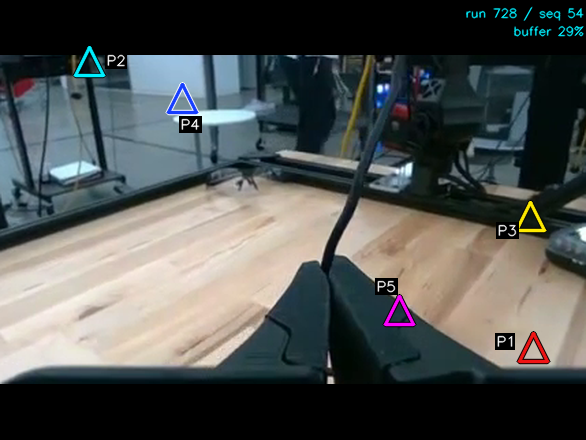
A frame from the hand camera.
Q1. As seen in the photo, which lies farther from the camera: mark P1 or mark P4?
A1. mark P4

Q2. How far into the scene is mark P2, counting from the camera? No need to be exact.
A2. around 9 ft

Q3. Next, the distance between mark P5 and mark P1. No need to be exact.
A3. around 1 ft

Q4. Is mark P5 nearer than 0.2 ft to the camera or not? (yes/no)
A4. no

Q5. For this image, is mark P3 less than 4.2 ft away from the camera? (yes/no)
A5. yes

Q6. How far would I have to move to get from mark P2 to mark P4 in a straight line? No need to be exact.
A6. around 10 ft

